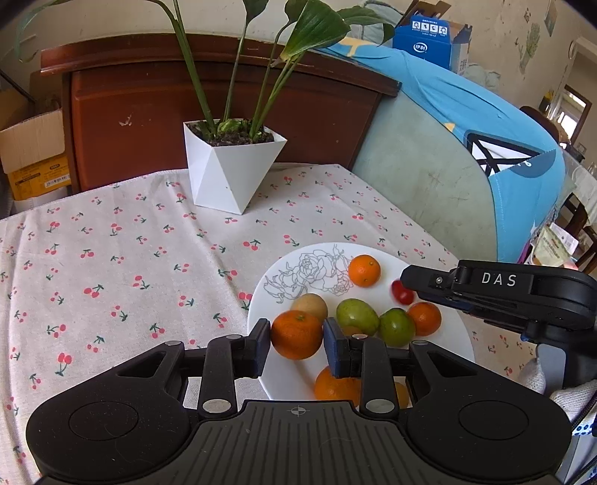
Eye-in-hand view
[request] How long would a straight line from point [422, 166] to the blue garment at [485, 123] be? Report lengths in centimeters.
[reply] about 12.7 centimeters
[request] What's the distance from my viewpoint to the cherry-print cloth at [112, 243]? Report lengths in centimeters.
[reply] about 21.5 centimeters
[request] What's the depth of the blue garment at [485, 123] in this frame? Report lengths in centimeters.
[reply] about 28.9 centimeters
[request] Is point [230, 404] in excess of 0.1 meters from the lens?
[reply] no
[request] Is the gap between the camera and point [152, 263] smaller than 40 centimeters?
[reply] yes
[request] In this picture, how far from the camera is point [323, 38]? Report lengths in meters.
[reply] about 0.093 meters
